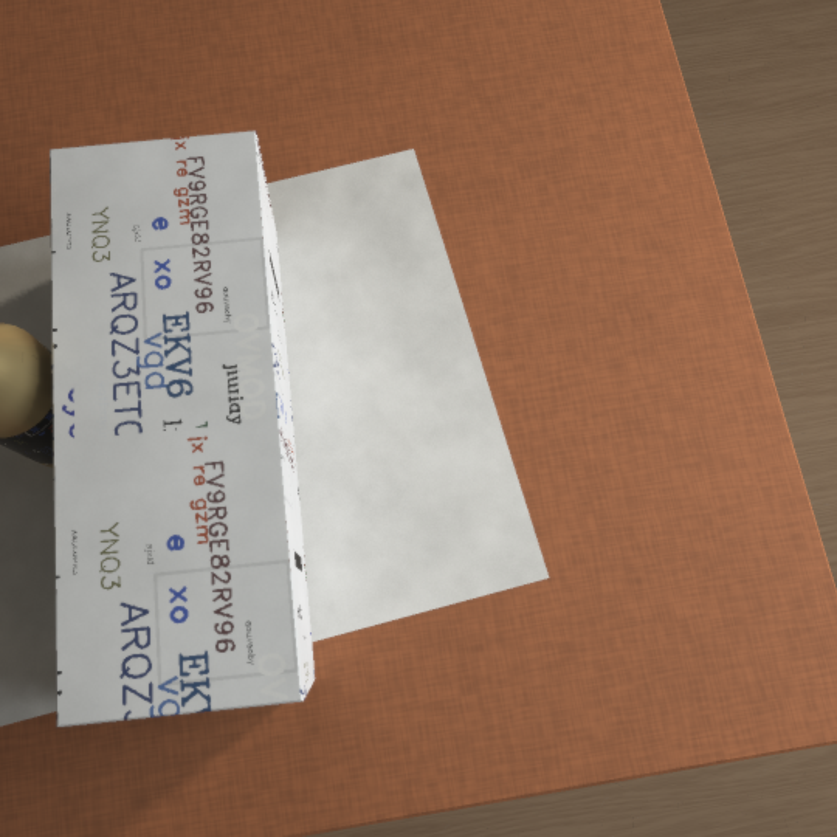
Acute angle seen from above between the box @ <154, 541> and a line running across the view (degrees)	83
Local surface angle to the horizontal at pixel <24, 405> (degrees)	67
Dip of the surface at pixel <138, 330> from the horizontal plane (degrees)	0
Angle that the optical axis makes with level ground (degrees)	76
